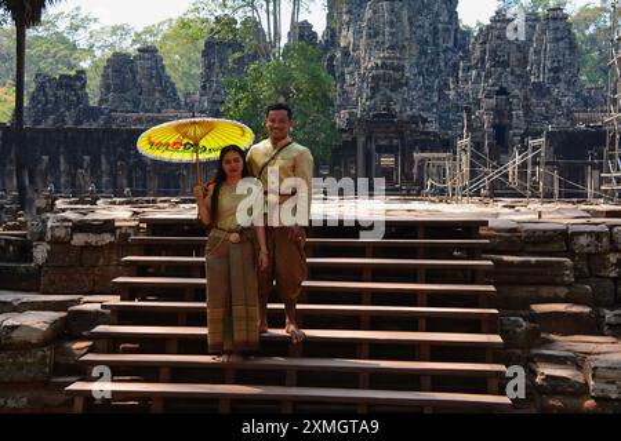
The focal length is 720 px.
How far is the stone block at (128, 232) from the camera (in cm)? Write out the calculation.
Endpoints: (115, 231), (138, 231)
Real size: about 21.5 cm
Size in pixels = 138 - 115 = 23 px
Depth = focal length * real size / size in pixels = 720 * 21.5 / 23 = 673.0 cm
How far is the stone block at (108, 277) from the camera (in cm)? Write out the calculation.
Endpoints: (108, 265), (108, 294)
Real size: about 27.8 cm
Size in pixels = 294 - 265 = 29 px
Depth = focal length * real size / size in pixels = 720 * 27.8 / 29 = 690.2 cm
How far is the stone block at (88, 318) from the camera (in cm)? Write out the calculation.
Endpoints: (66, 332), (109, 310)
Real size: about 39.4 cm
Size in pixels = sqrt((109 - 66)^2 + (332 - 310)^2) = 48 px
Depth = focal length * real size / size in pixels = 720 * 39.4 / 48 = 591.0 cm
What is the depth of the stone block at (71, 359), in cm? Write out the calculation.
Endpoints: (54, 349), (89, 349)
Real size: about 28.2 cm
Size in pixels = 89 - 54 = 35 px
Depth = focal length * real size / size in pixels = 720 * 28.2 / 35 = 580.1 cm
